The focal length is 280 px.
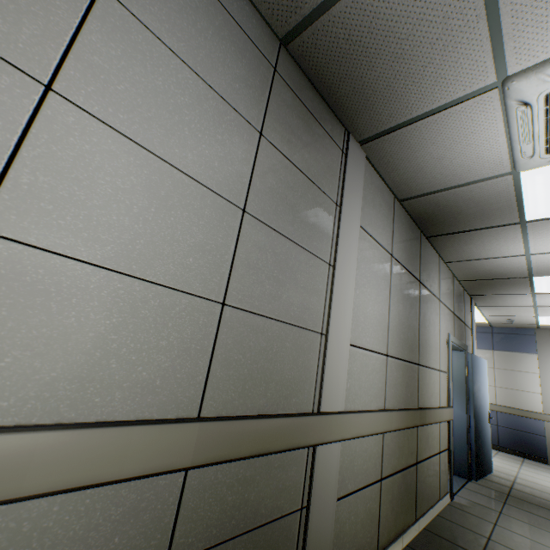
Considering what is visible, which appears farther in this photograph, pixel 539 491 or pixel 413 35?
pixel 539 491

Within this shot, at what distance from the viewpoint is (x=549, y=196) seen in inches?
103

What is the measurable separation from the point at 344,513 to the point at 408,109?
2864 millimetres

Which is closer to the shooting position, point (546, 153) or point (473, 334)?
point (546, 153)

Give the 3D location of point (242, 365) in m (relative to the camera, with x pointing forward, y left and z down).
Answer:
(1.32, 0.15, 0.44)

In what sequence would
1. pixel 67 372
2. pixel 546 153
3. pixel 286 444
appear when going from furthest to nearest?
pixel 546 153, pixel 286 444, pixel 67 372

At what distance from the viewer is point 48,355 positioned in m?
0.81

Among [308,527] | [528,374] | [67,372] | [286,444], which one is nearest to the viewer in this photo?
[67,372]

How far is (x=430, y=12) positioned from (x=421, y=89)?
451mm

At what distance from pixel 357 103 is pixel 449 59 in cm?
58

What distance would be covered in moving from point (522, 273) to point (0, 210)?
232 inches

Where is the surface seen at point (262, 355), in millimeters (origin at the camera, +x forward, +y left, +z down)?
(1418, 64, 414)

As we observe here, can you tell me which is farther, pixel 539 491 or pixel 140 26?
pixel 539 491

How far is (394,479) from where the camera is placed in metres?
2.48

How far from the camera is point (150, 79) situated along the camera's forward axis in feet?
3.59

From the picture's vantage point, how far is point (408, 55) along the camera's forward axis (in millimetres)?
1670

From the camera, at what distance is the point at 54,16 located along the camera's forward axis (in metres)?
0.88

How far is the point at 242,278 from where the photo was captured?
1362 mm

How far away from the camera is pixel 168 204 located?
1.11m

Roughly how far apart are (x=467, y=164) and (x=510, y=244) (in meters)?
1.88

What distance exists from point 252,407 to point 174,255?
0.82 metres

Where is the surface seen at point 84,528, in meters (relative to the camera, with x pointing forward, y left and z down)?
(0.83, 0.58, 0.77)

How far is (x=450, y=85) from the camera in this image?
1797 millimetres
